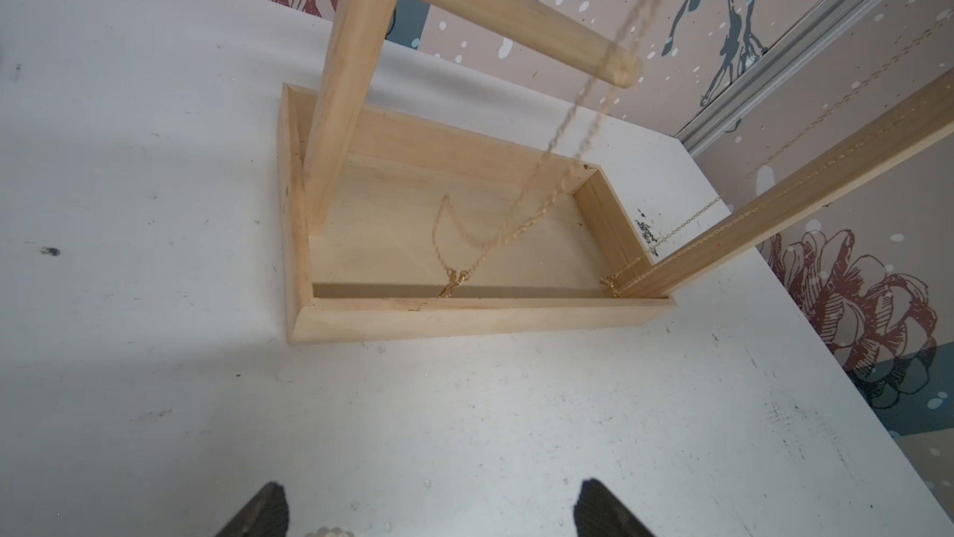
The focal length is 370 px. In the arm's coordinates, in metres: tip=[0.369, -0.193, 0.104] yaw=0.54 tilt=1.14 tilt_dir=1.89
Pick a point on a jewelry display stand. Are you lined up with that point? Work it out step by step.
Jewelry display stand: at (474, 315)
Where the gripper would land, going straight down: (342, 527)
Offset right in the image ~ 0.057 m
Offset up in the image ~ 0.100 m
Image right, in the arm's axes = (cos(yaw), sin(yaw)) = (cos(0.54), sin(0.54)) = (0.858, 0.514)
Image up, in the arm's axes = (-sin(yaw), cos(yaw)) = (-0.514, 0.858)
Move = offset right * image right + offset up * image up = 0.057 * (0.858, 0.514) + 0.100 * (-0.514, 0.858) = (-0.002, 0.115) m
Target = tip + move = (0.369, -0.193) + (-0.002, 0.115) = (0.367, -0.078) m
Distance to move = sqrt((-0.002)**2 + 0.115**2) = 0.115 m
Lined up (within 0.02 m)? 0.115 >= 0.02, so no
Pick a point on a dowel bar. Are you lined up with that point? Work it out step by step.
Dowel bar: at (503, 20)
Where the gripper would land, going straight down: (342, 527)
Offset right in the image ~ 0.006 m
Offset up in the image ~ 0.152 m
Image right, in the arm's axes = (cos(yaw), sin(yaw)) = (cos(0.54), sin(0.54)) = (0.858, 0.514)
Image up, in the arm's axes = (-sin(yaw), cos(yaw)) = (-0.514, 0.858)
Move = offset right * image right + offset up * image up = 0.006 * (0.858, 0.514) + 0.152 * (-0.514, 0.858) = (-0.073, 0.134) m
Target = tip + move = (0.369, -0.193) + (-0.073, 0.134) = (0.296, -0.059) m
Distance to move = sqrt((-0.073)**2 + 0.134**2) = 0.153 m
Lined up (within 0.02 m)? 0.153 >= 0.02, so no
